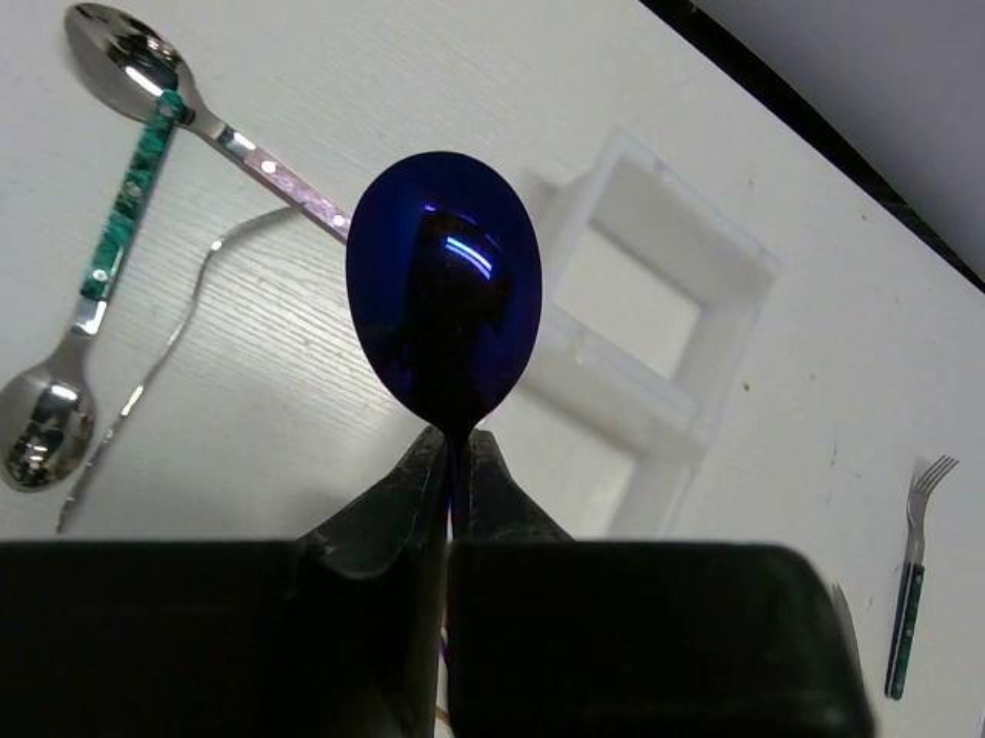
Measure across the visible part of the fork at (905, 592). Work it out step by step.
Physical span ≈ 19.4 cm
Edge pixels: (886, 673), (937, 461)
Apparent span = √((937 − 886)² + (673 − 461)²) = 218 px
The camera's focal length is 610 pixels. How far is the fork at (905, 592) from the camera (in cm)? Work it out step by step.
Distance from the camera = focal length × physical span ÷ apparent span = 610 × 19.4 ÷ 218 = 54.3 cm
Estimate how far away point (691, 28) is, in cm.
49.0
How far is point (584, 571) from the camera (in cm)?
3.3
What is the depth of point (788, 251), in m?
0.49
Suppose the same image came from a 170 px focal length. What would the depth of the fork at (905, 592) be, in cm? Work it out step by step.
Distance from the camera = focal length × physical span ÷ apparent span = 170 × 19.4 ÷ 218 = 15.1 cm
